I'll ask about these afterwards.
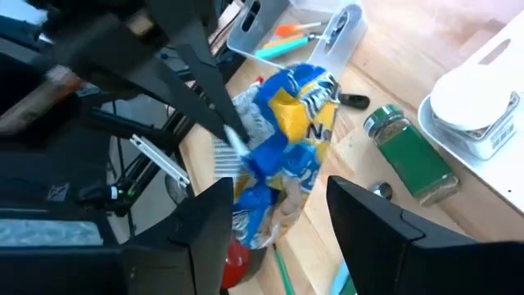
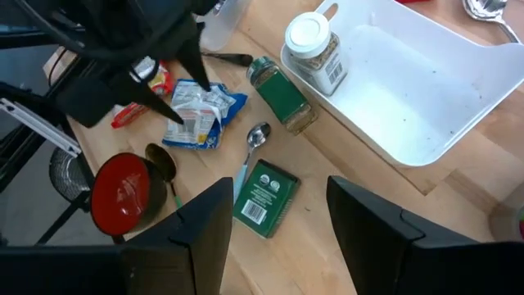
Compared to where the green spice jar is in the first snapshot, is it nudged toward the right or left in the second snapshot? left
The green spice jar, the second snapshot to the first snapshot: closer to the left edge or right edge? right edge
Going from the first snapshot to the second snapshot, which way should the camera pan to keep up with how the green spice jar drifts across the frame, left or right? left
